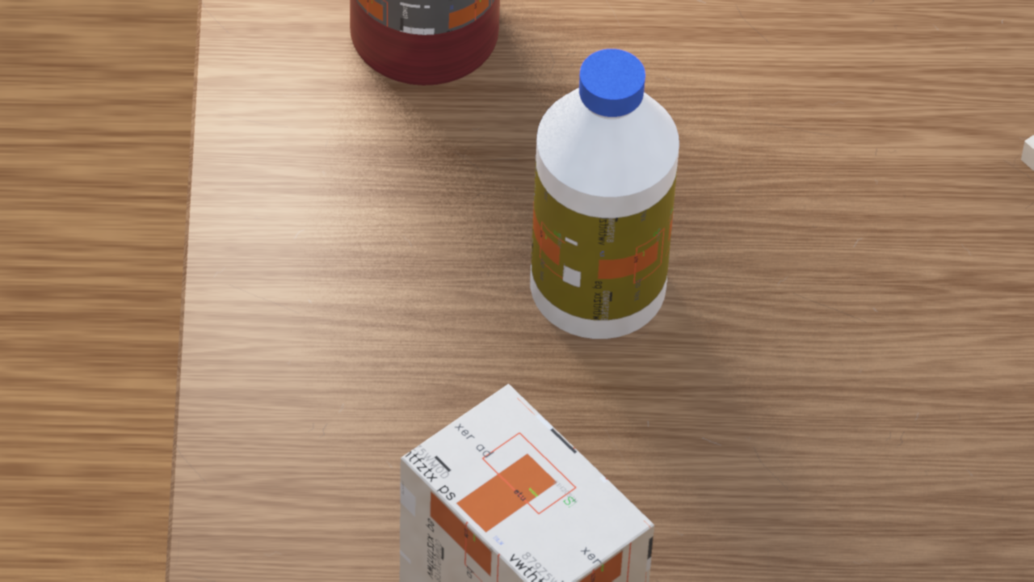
viewer distance to the bottle at 603,202 (centimetres): 199
the point at 451,48 depth estimate (centimetres): 215
the point at 137,371 camera distance (centimetres): 287
measured distance the bottle at 603,202 to the point at 137,371 (centimetres): 94
distance between the point at 451,48 and the point at 371,54 (centimetres): 4
